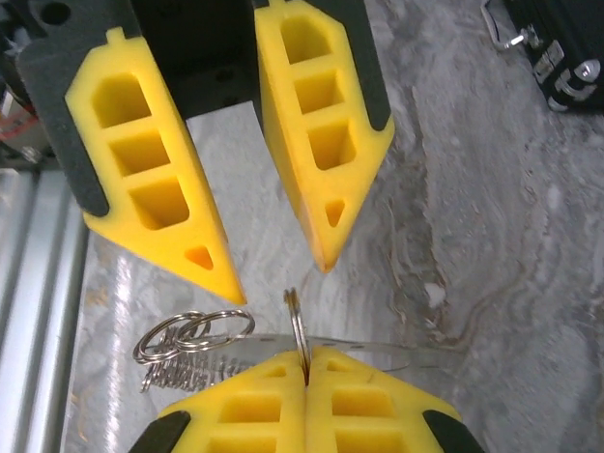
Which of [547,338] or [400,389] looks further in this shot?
[547,338]

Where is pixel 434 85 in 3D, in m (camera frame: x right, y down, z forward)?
(0.157, -0.167, 0.445)

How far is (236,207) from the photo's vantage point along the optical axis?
13.72 inches

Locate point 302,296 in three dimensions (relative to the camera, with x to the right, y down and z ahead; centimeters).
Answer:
(0.0, 5.8, 31.5)

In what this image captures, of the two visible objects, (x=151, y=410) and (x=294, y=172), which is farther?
(x=151, y=410)

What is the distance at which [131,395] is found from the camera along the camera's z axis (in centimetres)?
27.0

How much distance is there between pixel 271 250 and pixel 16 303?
205 mm

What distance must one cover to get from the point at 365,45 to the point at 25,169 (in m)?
0.372

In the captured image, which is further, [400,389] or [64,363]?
[64,363]

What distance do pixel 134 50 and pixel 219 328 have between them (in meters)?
0.249

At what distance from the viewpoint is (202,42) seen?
0.113 m

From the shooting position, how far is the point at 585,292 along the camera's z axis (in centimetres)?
33.9

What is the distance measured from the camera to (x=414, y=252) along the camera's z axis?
343 mm

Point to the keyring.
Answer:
(297, 328)

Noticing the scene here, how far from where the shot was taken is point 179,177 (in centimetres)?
8.3

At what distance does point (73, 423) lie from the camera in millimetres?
259

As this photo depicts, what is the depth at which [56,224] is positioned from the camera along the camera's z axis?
0.327 meters

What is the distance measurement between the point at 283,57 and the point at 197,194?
0.037 m
